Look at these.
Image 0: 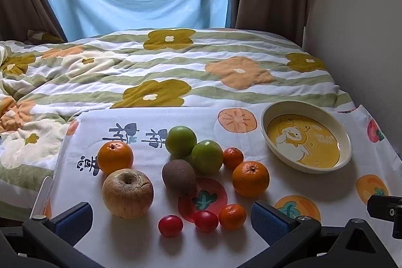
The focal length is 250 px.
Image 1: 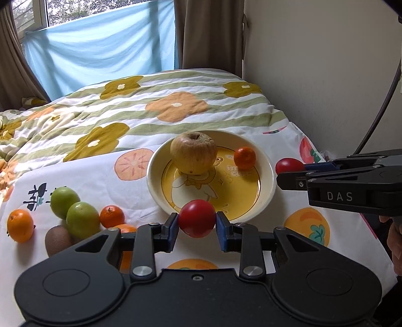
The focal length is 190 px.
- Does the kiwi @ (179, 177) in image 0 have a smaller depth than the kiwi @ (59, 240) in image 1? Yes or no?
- no
